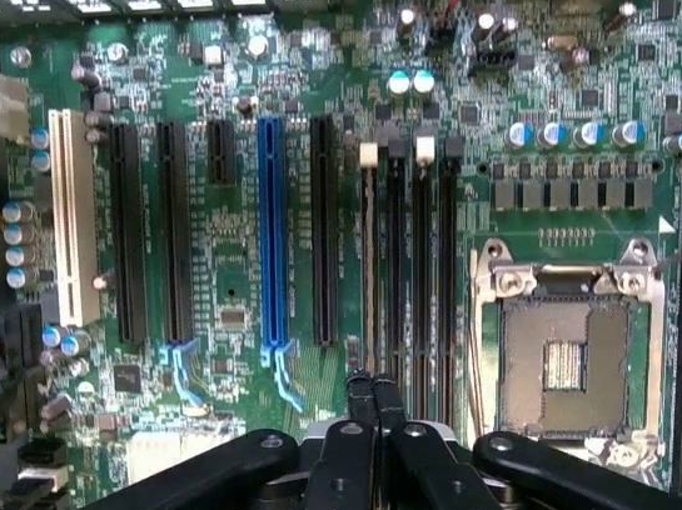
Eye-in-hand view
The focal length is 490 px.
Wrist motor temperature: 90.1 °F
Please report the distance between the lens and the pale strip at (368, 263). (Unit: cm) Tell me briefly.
Close to 19.7 centimeters.

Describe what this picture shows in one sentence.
A black gripper reaches over a green computer motherboard with several long slots, small round capacitors and a metal-framed processor socket.

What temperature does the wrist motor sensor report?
The wrist motor sensor reports 90.1 °F.

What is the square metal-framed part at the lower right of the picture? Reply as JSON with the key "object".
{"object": "processor socket"}

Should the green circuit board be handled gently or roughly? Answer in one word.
Gently

